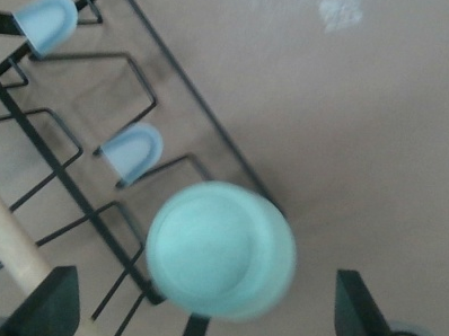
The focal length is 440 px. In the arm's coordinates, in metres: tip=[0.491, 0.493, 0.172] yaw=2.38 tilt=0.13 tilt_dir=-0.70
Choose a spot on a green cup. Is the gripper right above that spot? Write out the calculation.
Green cup: pixel (220, 249)
Spot straight below the gripper: (224, 243)
Gap right in the picture ≈ -0.002 m
Gap up in the picture ≈ -0.003 m
Picture right, in the arm's axes = (cos(yaw), sin(yaw)) = (cos(2.38), sin(2.38)) = (-0.724, 0.690)
Picture up, in the arm's axes = (-sin(yaw), cos(yaw)) = (-0.690, -0.724)
Move = gap right × picture right + gap up × picture up = -0.002 × (-0.724, 0.690) + (-0.003) × (-0.690, -0.724) = (0.004, 0.001) m
Target = tip + move = (0.491, 0.493) + (0.004, 0.001) = (0.495, 0.494) m
Length of the move = √(0.004² + 0.001²) = 0.004 m
Lined up (within 0.02 m)? 0.004 < 0.02, so yes
